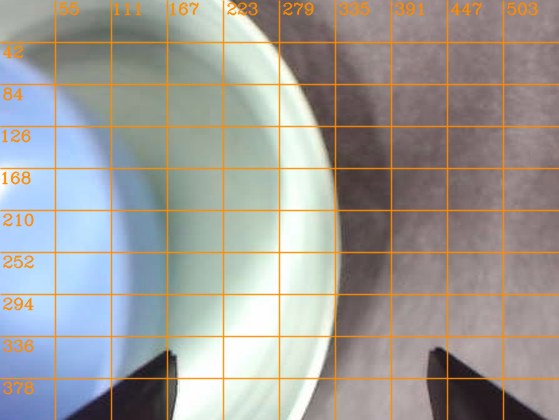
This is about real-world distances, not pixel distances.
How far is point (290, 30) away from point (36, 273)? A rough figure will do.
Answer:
~5 inches
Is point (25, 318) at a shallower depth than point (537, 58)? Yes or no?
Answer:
No
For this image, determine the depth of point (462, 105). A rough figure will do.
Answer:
~7 inches
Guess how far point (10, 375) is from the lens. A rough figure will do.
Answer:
~8 inches
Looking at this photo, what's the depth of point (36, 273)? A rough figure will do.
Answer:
~9 inches
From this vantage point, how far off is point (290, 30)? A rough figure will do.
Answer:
~8 inches
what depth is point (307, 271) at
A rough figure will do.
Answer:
~7 inches
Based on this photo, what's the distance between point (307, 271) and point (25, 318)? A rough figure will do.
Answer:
~5 inches
